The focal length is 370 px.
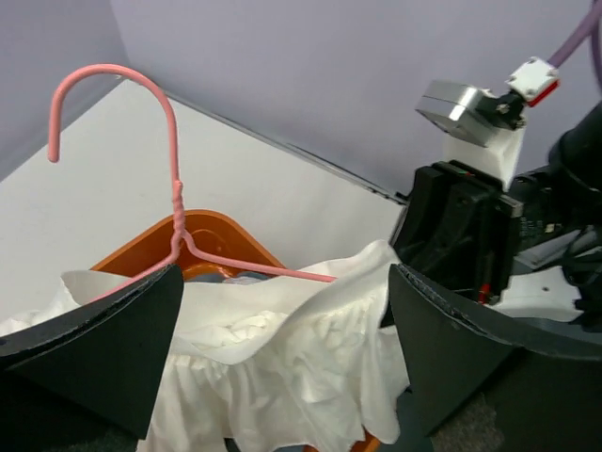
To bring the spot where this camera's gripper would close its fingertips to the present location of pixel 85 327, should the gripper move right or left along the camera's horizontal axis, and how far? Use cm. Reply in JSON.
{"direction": "left", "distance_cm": 4.5}

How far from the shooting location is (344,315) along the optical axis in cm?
25.5

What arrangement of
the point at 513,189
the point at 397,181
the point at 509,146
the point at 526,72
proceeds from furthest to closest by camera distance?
the point at 397,181 > the point at 513,189 > the point at 509,146 > the point at 526,72

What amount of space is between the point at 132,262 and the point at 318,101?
1.531 ft

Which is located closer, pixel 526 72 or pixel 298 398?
pixel 526 72

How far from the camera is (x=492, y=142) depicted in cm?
23.0

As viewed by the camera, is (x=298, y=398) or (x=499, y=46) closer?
(x=298, y=398)

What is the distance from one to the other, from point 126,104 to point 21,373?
899mm

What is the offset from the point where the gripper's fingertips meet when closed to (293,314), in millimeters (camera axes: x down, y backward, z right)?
(38, -93, 1)

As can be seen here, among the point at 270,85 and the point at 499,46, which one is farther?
the point at 270,85

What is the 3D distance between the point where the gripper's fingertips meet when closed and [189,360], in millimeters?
144

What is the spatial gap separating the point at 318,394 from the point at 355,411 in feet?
0.158

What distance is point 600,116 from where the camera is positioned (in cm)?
22.3

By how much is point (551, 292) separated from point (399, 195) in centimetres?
41.0

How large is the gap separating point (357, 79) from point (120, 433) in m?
0.669

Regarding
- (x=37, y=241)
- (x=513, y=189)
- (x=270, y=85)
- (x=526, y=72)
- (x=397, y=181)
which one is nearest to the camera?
(x=526, y=72)

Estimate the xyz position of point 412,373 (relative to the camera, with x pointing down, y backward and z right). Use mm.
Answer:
(47, -121, 37)

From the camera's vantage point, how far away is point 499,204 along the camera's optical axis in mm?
231

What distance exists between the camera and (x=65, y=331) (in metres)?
0.082

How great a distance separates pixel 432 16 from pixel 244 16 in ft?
1.083

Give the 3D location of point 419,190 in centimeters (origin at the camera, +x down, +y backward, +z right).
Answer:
(-2.9, -26.8, 8.8)

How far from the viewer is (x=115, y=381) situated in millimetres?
96

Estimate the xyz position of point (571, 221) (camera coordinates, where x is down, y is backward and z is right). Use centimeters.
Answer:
(-0.6, -26.7, 19.9)

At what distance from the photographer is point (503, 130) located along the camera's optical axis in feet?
0.736

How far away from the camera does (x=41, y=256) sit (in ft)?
2.066

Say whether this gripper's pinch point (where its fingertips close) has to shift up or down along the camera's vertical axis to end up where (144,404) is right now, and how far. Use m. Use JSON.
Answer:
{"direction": "down", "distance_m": 0.037}

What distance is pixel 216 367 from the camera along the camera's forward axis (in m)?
0.261
